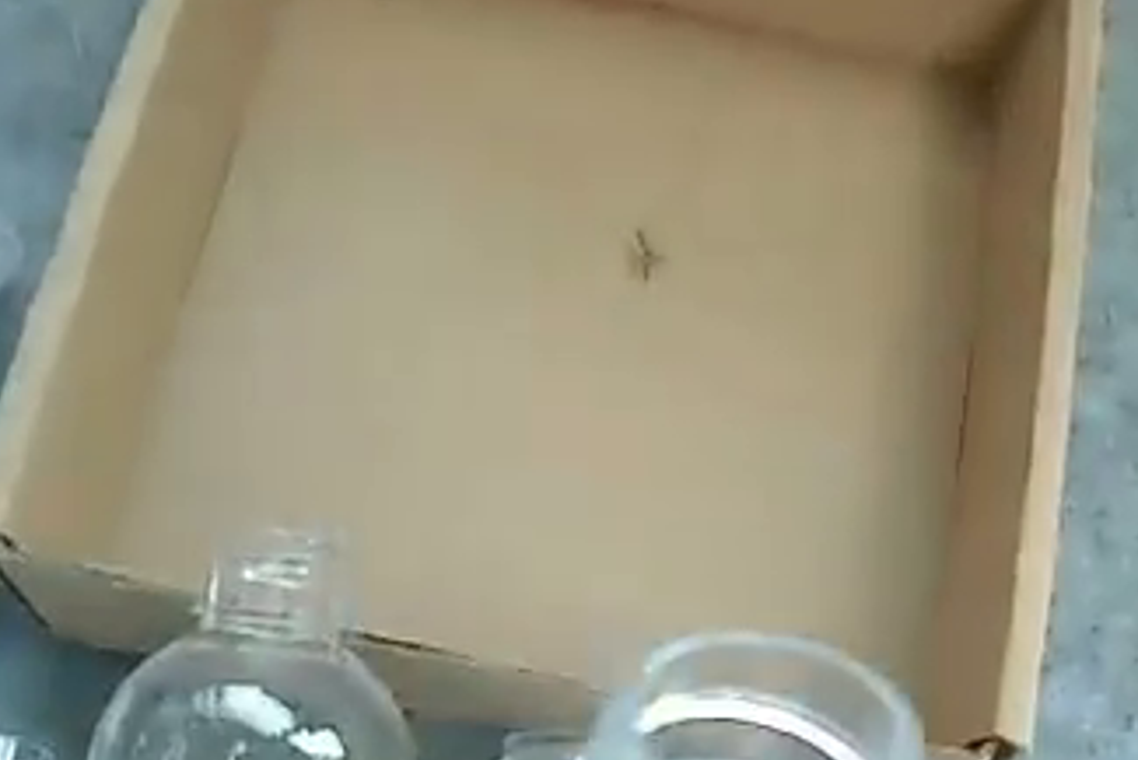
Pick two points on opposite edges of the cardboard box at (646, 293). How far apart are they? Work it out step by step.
Actual span ≈ 15.4 cm
Opposite edges: (84, 165), (1070, 391)
Span in the image = sqrt((1070 - 84)^2 + (391 - 165)^2) = 1012 px
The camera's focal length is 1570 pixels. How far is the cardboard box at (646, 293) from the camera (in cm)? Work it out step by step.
Distance from the camera = focal length * actual span / span in the image = 1570 * 15.4 / 1012 = 23.9 cm
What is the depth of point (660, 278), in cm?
29.2
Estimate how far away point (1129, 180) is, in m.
0.32
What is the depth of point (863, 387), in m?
0.29
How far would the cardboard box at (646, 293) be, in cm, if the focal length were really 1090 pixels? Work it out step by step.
Distance from the camera = focal length * actual span / span in the image = 1090 * 15.4 / 1012 = 16.6 cm
